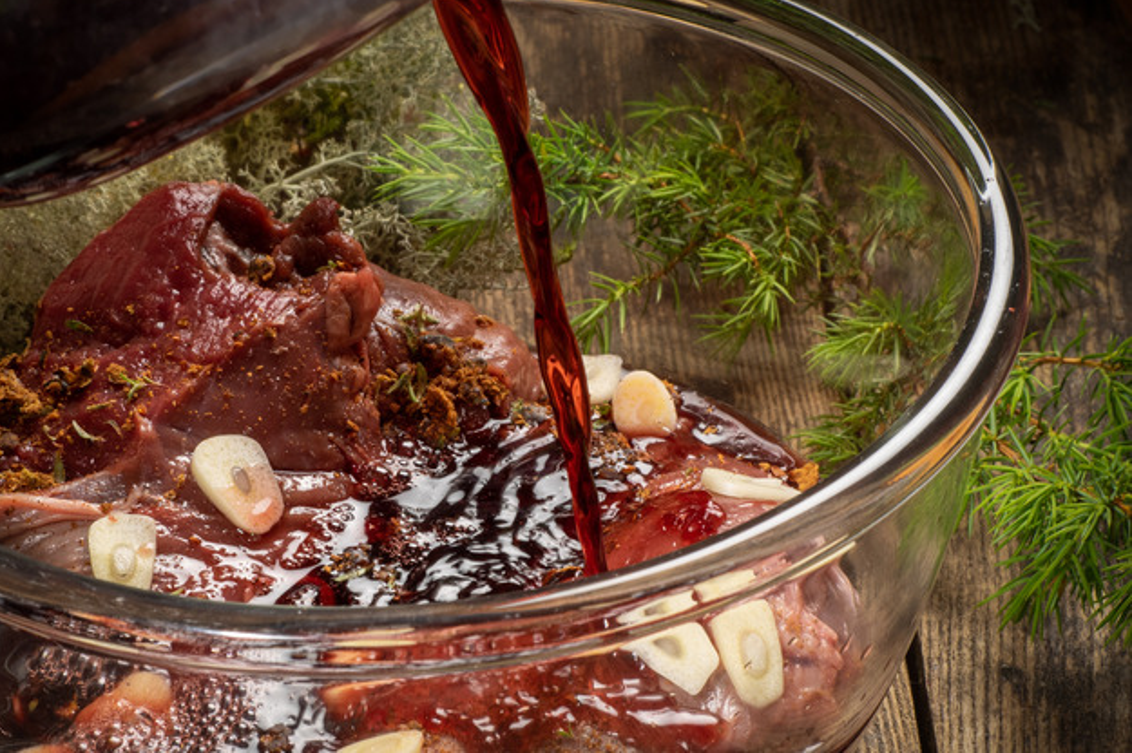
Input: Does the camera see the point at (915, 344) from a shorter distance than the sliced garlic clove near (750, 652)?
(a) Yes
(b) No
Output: (b) No
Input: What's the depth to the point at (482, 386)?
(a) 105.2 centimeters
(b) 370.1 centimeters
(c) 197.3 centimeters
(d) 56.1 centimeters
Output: (d) 56.1 centimeters
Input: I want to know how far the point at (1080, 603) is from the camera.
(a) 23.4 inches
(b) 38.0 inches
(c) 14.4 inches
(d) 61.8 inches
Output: (a) 23.4 inches
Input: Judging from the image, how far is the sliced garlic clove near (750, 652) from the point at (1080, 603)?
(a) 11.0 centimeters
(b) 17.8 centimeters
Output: (b) 17.8 centimeters
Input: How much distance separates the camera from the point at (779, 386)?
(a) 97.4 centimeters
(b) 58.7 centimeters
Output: (b) 58.7 centimeters
